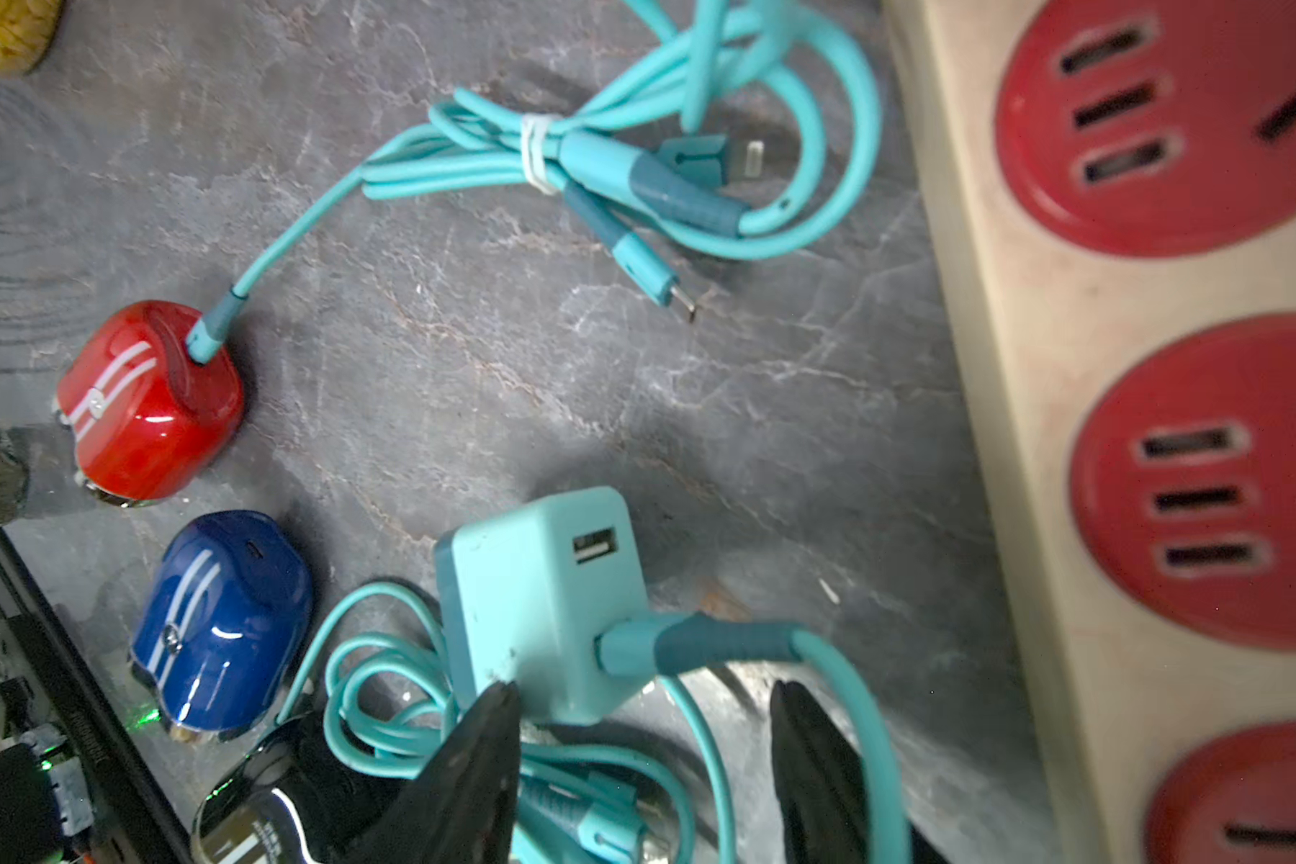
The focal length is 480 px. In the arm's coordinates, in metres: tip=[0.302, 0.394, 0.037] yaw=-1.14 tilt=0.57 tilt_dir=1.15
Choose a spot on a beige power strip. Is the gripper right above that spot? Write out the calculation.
Beige power strip: at (1060, 313)
Where the gripper would land: (690, 645)
Offset right in the picture ≈ 0.060 m
Offset up in the picture ≈ 0.067 m
Picture right, in the arm's axes = (cos(yaw), sin(yaw)) = (cos(-1.14), sin(-1.14)) = (0.418, -0.909)
Picture up, in the arm's axes = (-sin(yaw), cos(yaw)) = (0.909, 0.418)
Move = offset right × picture right + offset up × picture up = 0.060 × (0.418, -0.909) + 0.067 × (0.909, 0.418) = (0.086, -0.027) m
Target = tip + move = (0.302, 0.394) + (0.086, -0.027) = (0.388, 0.367) m
Distance to move = √(0.086² + (-0.027)²) = 0.090 m
Lined up (within 0.02 m)? 0.090 ≥ 0.02, so no
